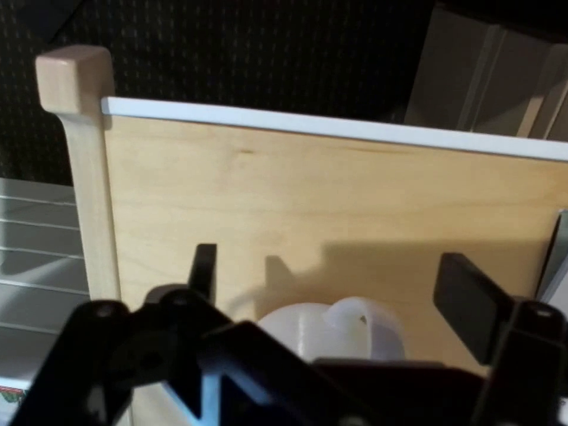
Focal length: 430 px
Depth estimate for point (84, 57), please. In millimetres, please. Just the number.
190
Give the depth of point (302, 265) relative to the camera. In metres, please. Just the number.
0.252
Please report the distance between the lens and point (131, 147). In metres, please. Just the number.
0.219
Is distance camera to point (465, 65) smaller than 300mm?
no
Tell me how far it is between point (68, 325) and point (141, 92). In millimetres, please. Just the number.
935
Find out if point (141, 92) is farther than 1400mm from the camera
no
